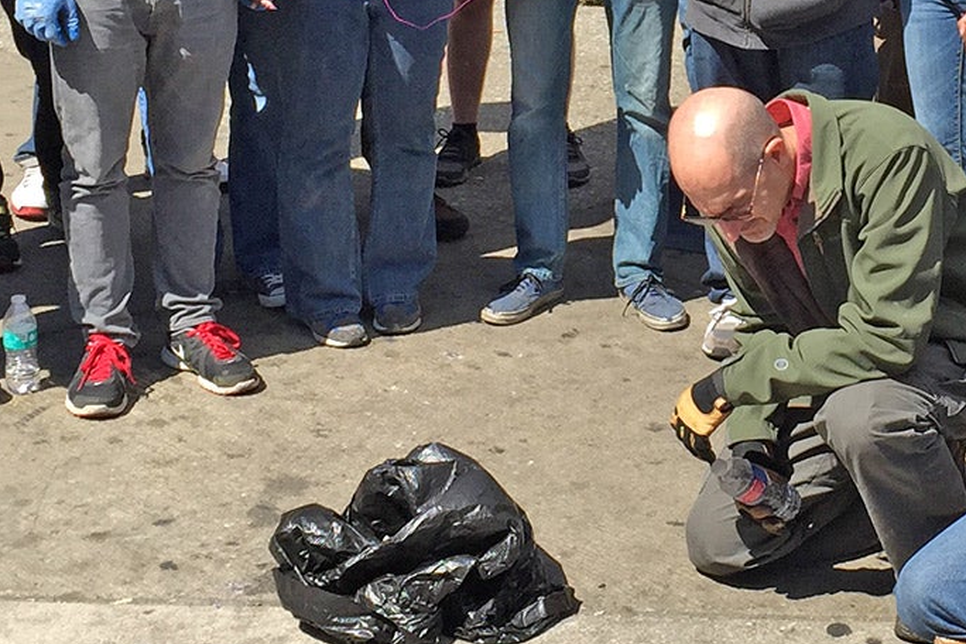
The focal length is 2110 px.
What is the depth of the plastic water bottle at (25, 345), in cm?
567.6
